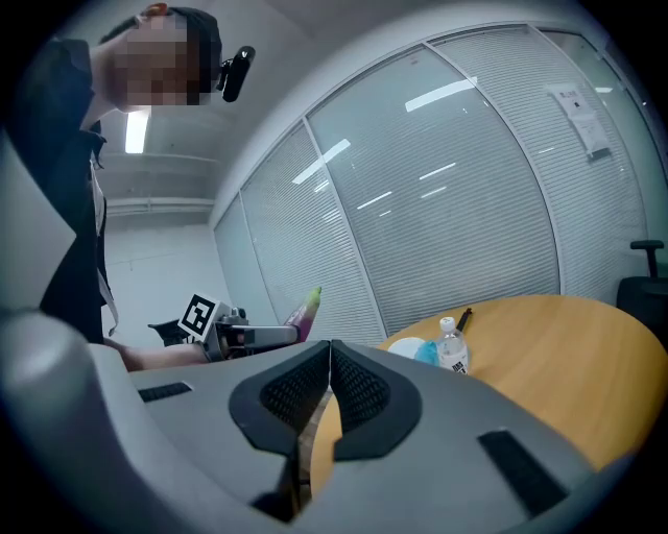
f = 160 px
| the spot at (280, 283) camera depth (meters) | 1.48 |
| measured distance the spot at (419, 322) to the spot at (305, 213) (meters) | 1.07 |
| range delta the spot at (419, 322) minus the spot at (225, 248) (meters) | -1.35 |
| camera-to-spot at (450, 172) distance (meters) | 0.65 |
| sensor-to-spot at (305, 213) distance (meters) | 1.18 |
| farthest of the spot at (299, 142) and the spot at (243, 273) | spot at (243, 273) |
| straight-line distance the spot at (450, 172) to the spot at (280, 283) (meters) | 1.55 |
